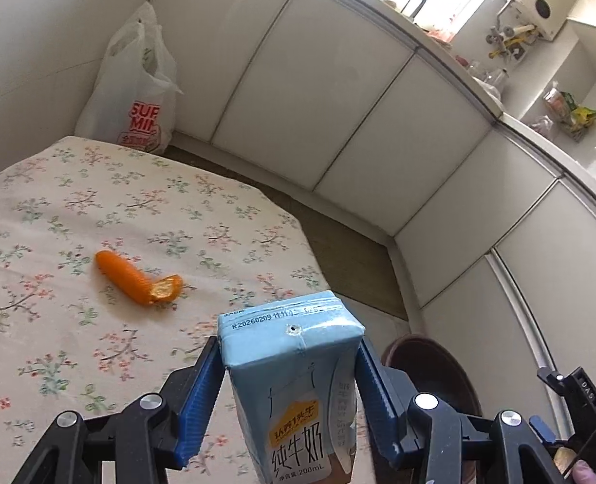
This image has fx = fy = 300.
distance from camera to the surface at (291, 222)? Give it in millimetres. Around 540 millimetres.
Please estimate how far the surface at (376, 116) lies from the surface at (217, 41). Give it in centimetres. Around 55.2 centimetres.
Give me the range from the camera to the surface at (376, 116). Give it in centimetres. Around 90.3 centimetres.
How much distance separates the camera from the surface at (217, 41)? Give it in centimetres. Around 73.4 centimetres.
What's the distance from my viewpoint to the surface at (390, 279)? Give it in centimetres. Around 113.3 centimetres.
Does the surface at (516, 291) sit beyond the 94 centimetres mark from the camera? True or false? False.
